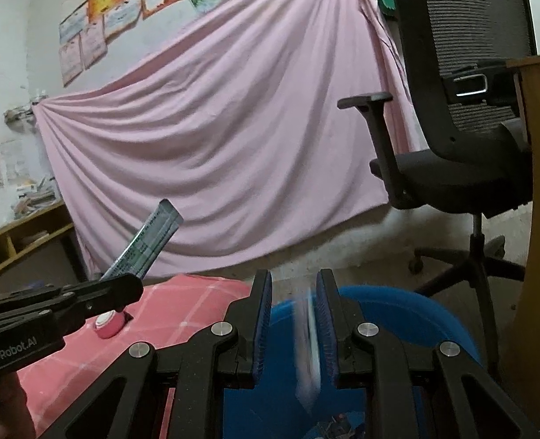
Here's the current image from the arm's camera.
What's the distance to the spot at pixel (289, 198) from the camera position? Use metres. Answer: Approximately 1.070 m
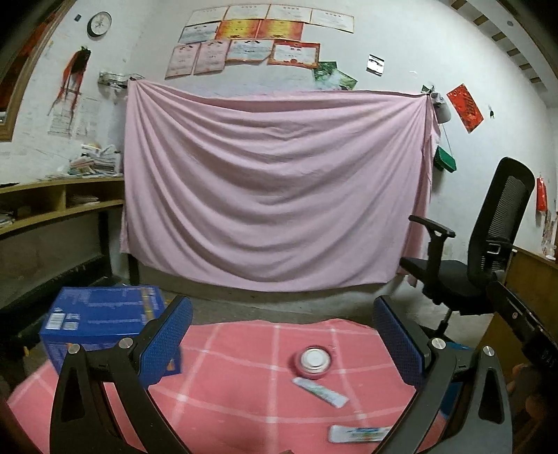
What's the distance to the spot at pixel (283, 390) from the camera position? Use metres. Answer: Approximately 0.219 m
